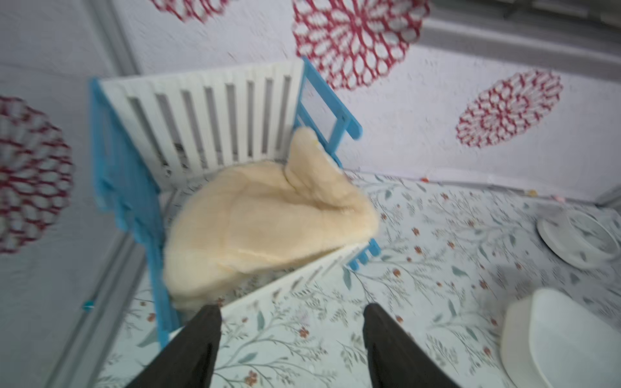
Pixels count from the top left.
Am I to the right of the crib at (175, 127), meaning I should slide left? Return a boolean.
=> True
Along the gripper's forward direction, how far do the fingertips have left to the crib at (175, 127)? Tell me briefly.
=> 296 mm ahead.
